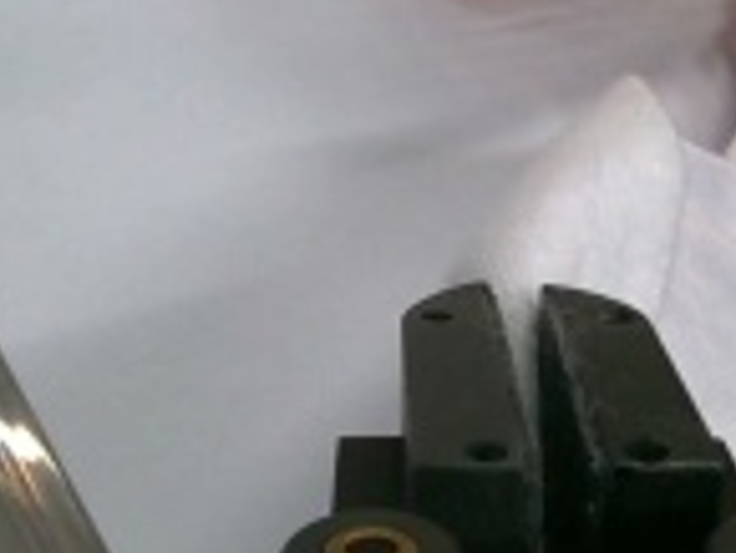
In camera coordinates, the point at (129, 276) has a depth of 14 cm.
From the viewpoint of this photo, the point at (149, 504) is 13 cm away.
The point at (525, 454) appears at a camera distance of 8 cm.
Going straight from the point at (129, 276) to the point at (662, 43) covers 16 cm.
The Euclidean distance from the point at (525, 454) to the point at (728, 2) measures 24 cm.
